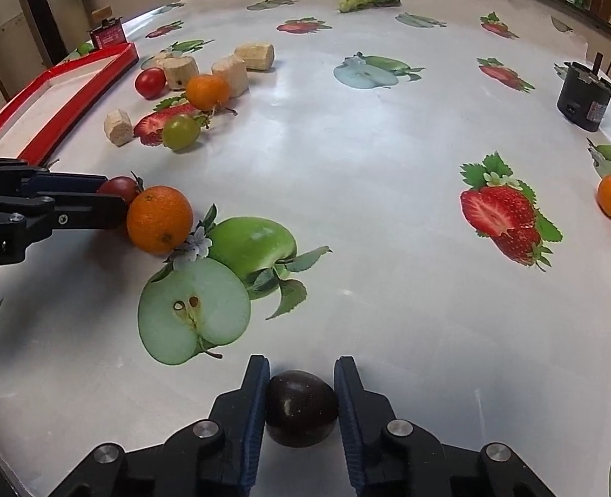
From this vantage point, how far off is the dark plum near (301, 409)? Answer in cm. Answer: Around 10.0 centimetres
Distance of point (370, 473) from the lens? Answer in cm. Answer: Around 6.1 centimetres
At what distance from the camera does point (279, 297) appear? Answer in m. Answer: Around 0.155 metres
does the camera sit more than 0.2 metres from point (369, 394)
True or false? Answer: False
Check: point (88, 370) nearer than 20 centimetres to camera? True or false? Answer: True
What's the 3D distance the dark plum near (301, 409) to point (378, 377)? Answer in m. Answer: Around 0.044 metres
